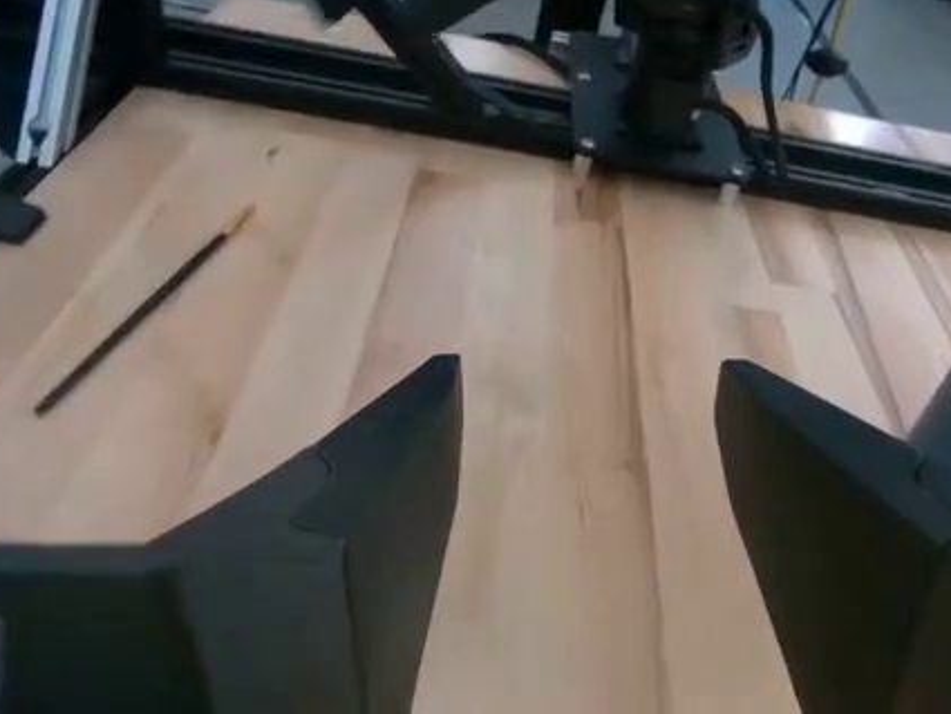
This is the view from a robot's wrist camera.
- the thin dark-handled paintbrush at 204,254 horizontal side vs hand: Left
- the thin dark-handled paintbrush at 204,254 forward separation from fingertips along the gripper's axis: 11 inches
